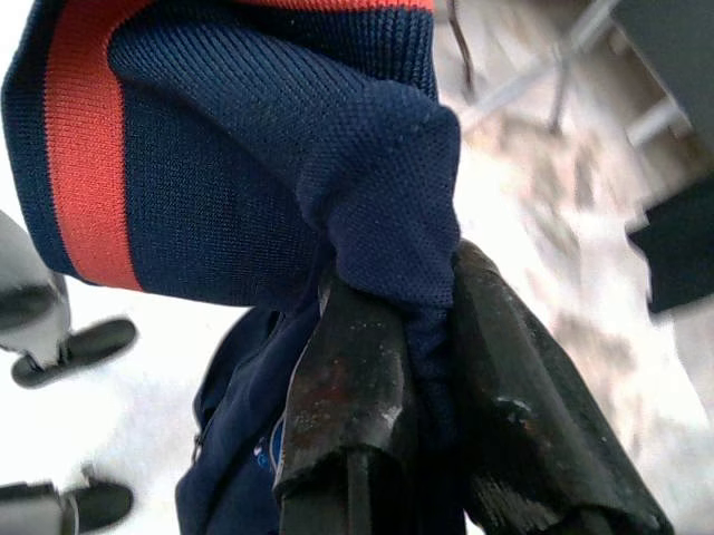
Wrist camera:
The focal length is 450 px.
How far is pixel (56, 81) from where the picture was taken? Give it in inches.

Roughly 3.5 in

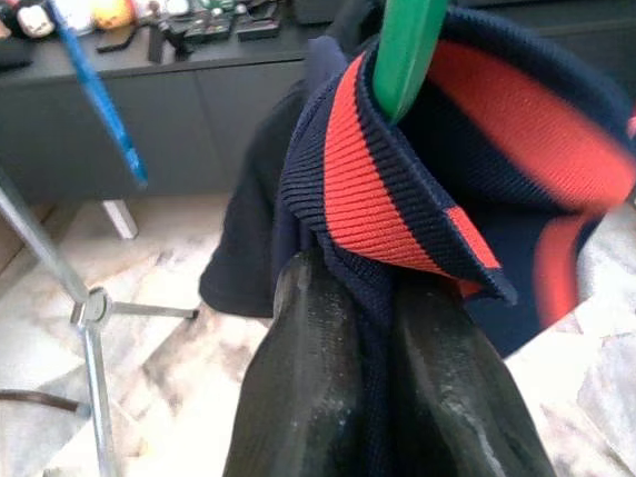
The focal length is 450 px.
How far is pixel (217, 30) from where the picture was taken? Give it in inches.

Roughly 39.7 in

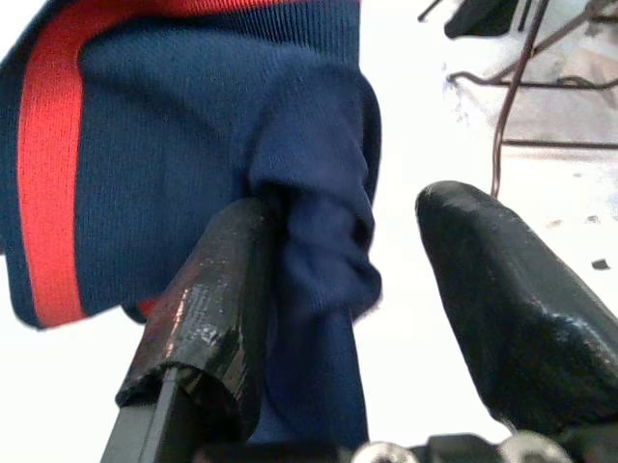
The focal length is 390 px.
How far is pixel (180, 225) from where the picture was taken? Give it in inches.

Roughly 4.1 in

